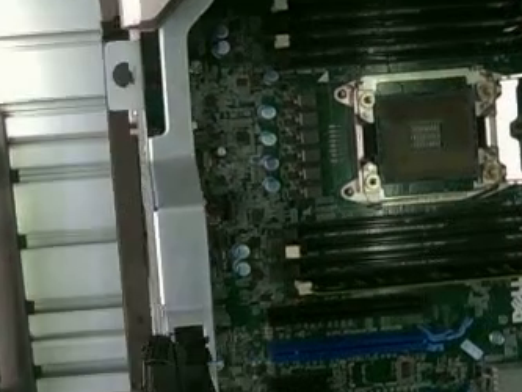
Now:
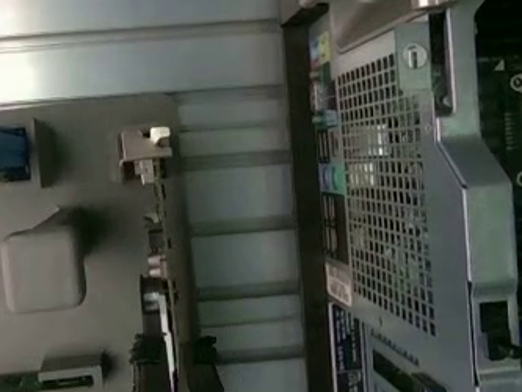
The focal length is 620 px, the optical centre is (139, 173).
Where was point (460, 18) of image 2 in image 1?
[171, 37]
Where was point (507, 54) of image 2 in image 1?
[330, 65]
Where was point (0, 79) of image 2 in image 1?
out of view
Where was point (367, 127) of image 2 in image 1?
hidden
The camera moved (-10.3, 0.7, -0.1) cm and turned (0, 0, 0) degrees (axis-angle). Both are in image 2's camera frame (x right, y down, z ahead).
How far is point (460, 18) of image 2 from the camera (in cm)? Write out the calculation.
In image 1: (171, 37)
Lens distortion: small
With the camera's turn undone = (171, 37) rotated by (0, 0, 0) degrees = (171, 37)
Disparity in x = 171 − 460 = -289 px
Pixels from centre = 171 − 139 = 32 px
Depth = (focal length × move right − pixels from centre × move ahead) / disparity = (620 × (-10.3) − 32 × (-0.1)) / (-289) = (-6386 − (-3.2)) / (-289) = -6382.8 / (-289) = 22.1 cm
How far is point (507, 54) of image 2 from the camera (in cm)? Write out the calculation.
In image 1: (330, 65)
Lens distortion: small
With the camera's turn undone = (330, 65) rotated by (0, 0, 0) degrees = (330, 65)
Disparity in x = 330 − 507 = -177 px
Pixels from centre = 330 − 139 = 191 px
Depth = (focal length × move right − pixels from centre × move ahead) / disparity = (620 × (-10.3) − 191 × (-0.1)) / (-177) = (-6386 − (-19.1)) / (-177) = -6366.9 / (-177) = 36.0 cm
